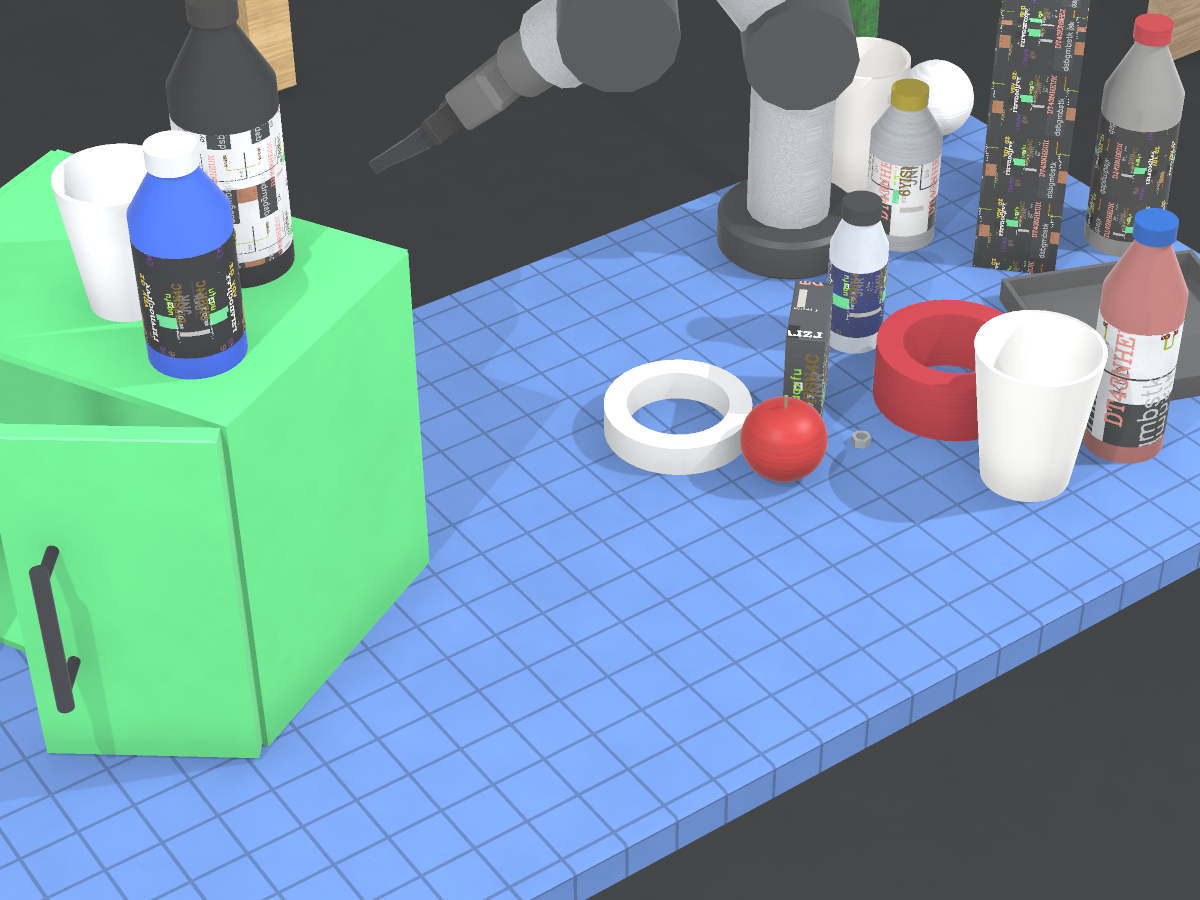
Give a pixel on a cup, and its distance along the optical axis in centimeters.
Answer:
[1034, 415], 163.4 centimeters

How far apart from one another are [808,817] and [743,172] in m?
1.401

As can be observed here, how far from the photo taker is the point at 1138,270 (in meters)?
1.642

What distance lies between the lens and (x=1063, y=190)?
187.0cm

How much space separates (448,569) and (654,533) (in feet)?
0.485

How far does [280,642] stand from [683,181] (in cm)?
239.2

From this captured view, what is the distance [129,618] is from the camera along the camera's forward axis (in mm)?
1427

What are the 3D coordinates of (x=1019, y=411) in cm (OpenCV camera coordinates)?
(28.9, -2.7, 163.6)

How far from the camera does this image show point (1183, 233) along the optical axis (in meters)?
3.656

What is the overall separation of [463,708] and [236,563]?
0.671ft

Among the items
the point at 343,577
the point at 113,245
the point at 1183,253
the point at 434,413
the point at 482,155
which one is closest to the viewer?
the point at 113,245

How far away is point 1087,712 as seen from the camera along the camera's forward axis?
9.299 ft

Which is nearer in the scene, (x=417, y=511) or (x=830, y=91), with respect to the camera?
(x=417, y=511)

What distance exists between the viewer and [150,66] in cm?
409.8

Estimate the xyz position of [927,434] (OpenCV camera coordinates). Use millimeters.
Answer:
(241, -11, 1752)

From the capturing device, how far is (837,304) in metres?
1.817

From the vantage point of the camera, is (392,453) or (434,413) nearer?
(392,453)

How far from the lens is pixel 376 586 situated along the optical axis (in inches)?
62.34
